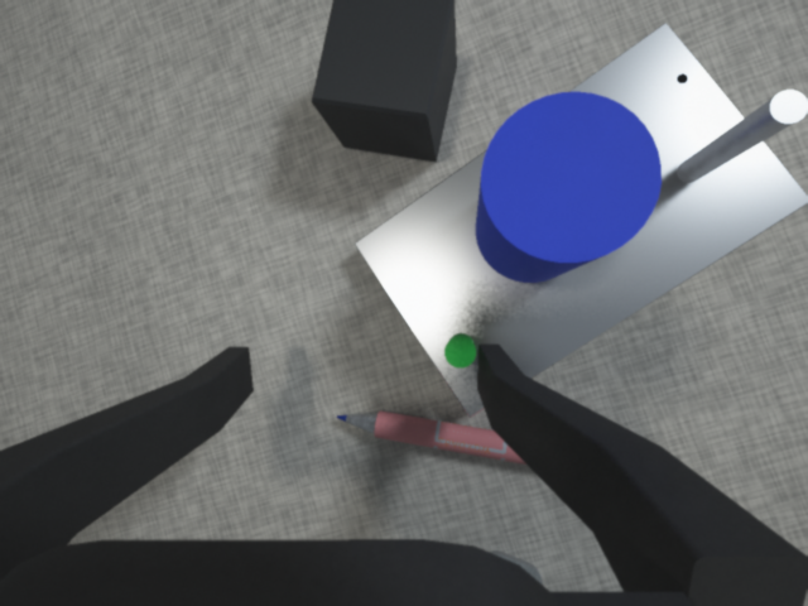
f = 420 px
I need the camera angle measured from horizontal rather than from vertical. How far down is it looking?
81°
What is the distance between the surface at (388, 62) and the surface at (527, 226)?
8 cm
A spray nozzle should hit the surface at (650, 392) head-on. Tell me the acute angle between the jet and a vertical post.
0°
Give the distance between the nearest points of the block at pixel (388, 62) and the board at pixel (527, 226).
1 cm
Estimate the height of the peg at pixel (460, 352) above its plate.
3 cm
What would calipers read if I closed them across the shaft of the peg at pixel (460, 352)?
1 cm
